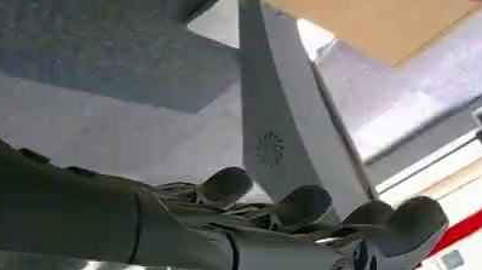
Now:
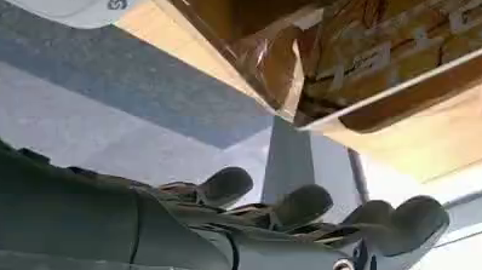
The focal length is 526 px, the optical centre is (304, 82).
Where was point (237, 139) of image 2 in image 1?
[207, 101]
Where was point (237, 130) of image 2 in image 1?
[205, 91]
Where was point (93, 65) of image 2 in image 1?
[49, 49]
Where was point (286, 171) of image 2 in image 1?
[262, 119]
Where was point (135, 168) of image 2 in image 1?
[111, 150]
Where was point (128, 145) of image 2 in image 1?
[100, 127]
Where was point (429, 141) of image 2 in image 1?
[393, 14]
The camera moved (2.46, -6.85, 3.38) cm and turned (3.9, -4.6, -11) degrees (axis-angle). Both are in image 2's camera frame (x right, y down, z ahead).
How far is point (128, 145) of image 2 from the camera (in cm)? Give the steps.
Match in image 1: (100, 127)
Lens distortion: small
Corrected for the turn = (100, 127) rotated by (-3.9, 4.6, 11) degrees = (138, 126)
Shift in y = 126 - 145 = -19 px
Pixels from centre = 126 - 82 = 44 px
Depth = (focal length * move down - pixels from centre * move ahead) / shift = (526 * (-6.85) - 44 * 3.38) / (-19) = (-3603.1 - 148.72) / (-19) = -3751.82 / (-19) = 197.5 cm
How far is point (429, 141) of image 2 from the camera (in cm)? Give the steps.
Match in image 1: (393, 14)
Lens distortion: small
Corrected for the turn = (393, 14) rotated by (-3.9, 4.6, 11) degrees = (444, 72)
Shift in y = 72 - 141 = -69 px
Pixels from centre = 72 - 82 = -10 px
Depth = (focal length * move down - pixels from centre * move ahead) / shift = (526 * (-6.85) - (-10) * 3.38) / (-69) = (-3603.1 - (-33.8)) / (-69) = -3569.3 / (-69) = 51.7 cm
